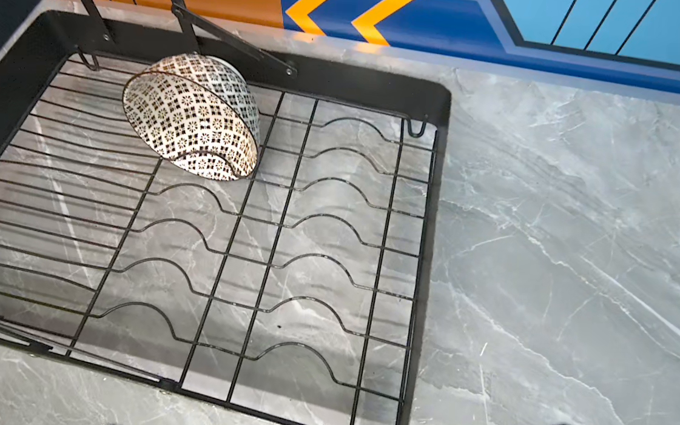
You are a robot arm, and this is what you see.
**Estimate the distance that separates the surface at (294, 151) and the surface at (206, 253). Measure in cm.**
Estimated: 12.4 cm.

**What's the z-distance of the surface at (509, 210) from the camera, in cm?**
The depth is 39.6 cm.

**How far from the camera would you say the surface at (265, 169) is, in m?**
Close to 0.398 m.

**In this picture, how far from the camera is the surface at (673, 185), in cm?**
Estimated at 41.1 cm.

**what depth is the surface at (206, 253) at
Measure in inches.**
14.3 in from the camera.

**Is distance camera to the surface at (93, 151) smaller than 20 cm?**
No.

